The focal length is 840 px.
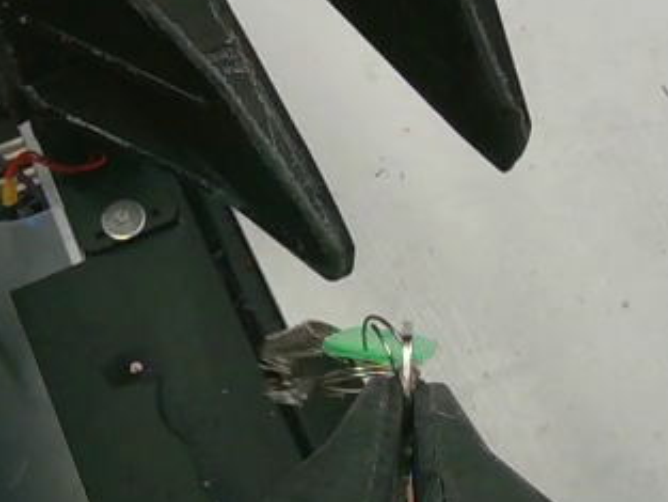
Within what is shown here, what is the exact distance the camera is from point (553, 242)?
0.599 m

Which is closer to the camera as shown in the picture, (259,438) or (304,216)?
(304,216)

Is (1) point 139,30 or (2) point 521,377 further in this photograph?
(2) point 521,377

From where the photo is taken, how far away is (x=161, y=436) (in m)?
0.554

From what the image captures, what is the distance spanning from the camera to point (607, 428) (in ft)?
1.792

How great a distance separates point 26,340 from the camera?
0.582 m

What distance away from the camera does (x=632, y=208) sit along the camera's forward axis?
23.94 inches

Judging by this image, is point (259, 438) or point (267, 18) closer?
point (259, 438)

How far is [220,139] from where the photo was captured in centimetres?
15.7

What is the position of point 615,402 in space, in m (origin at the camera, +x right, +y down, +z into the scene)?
(0.192, 0.103, 0.552)

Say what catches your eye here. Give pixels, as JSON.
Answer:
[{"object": "thin flat silver key", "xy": [410, 351]}, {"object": "green plastic tag", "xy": [359, 342]}]

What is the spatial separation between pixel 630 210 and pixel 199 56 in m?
0.524

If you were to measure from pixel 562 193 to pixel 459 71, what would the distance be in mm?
463

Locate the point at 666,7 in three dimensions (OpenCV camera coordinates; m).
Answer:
(0.275, -0.201, 0.676)

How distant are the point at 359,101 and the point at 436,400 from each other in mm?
538

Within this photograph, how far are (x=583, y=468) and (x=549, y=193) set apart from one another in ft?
0.663

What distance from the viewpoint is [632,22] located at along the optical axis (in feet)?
2.201

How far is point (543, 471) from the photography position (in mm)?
537
